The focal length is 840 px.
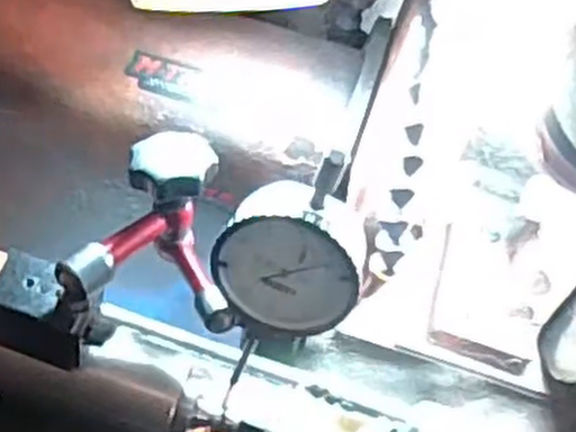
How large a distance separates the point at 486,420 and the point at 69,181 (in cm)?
30.4

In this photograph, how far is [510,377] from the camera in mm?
551

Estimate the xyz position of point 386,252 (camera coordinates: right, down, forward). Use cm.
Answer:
(4.2, 1.7, 39.3)

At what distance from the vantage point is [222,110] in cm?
47.3

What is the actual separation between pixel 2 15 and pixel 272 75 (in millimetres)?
154

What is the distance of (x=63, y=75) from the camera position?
0.470 metres

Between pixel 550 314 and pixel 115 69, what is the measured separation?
29.1cm

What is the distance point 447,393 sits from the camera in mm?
563

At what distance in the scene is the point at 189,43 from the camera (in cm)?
46.9

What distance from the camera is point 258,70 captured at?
47.0cm

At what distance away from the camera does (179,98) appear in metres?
0.467

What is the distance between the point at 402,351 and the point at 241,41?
0.222 metres

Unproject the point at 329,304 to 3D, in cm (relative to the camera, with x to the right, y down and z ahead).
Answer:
(1.5, 3.4, 32.7)

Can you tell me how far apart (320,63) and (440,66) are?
0.286 metres

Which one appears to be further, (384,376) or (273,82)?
(384,376)

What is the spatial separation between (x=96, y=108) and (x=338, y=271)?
0.730 feet

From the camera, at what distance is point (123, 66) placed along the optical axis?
46.7 centimetres

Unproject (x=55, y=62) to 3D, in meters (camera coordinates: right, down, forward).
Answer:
(-0.131, -0.087, 0.468)

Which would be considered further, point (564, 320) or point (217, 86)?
point (564, 320)

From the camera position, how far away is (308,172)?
0.477 m
